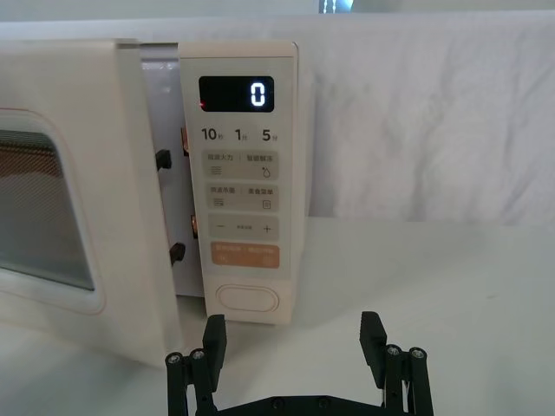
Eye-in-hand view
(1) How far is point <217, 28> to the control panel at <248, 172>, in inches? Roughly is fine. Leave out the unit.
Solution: 16
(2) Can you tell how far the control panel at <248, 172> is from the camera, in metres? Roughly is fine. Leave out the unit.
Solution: 0.26
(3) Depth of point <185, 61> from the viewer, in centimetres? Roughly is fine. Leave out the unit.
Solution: 23
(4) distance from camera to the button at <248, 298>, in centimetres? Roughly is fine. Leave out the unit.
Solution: 31
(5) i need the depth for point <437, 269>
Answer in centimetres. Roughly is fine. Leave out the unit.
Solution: 43
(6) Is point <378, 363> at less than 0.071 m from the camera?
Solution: No
